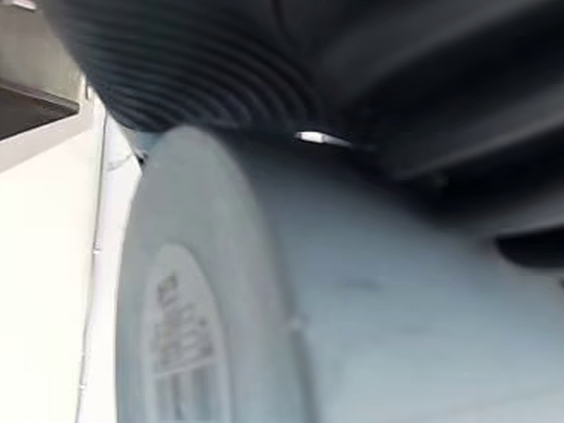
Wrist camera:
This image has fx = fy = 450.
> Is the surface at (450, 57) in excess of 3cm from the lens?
Yes
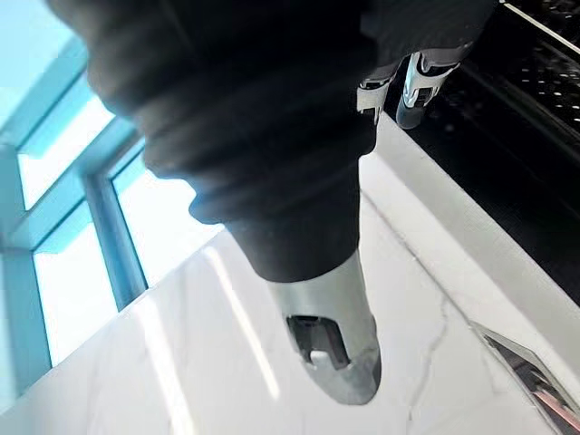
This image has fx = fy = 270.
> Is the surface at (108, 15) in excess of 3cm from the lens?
Yes
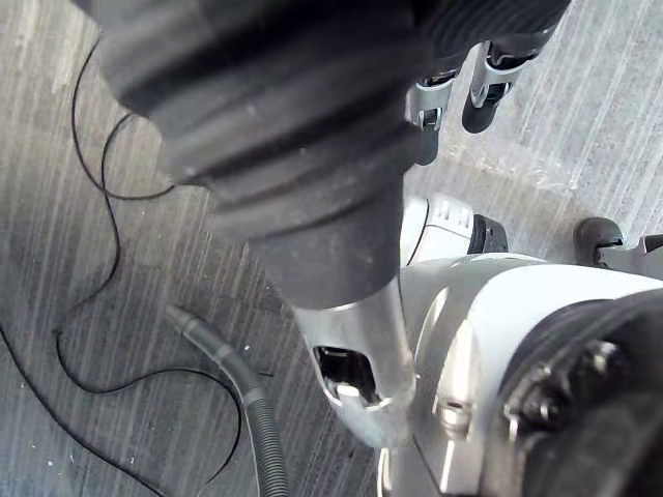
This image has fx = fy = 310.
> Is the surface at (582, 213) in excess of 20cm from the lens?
Yes
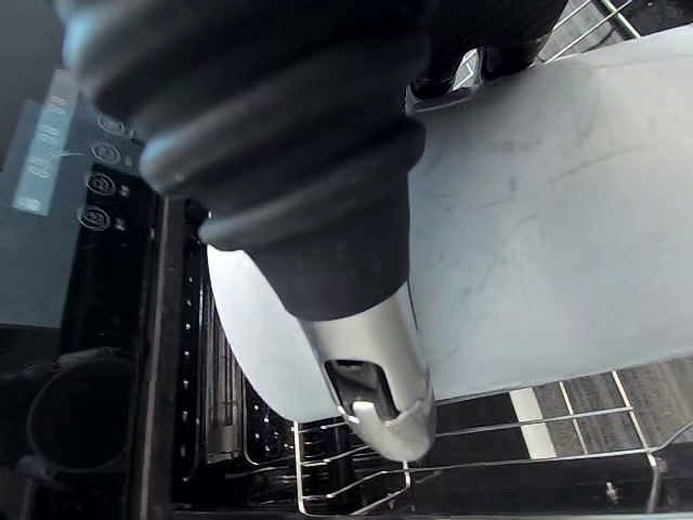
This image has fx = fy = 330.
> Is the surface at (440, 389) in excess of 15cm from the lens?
No
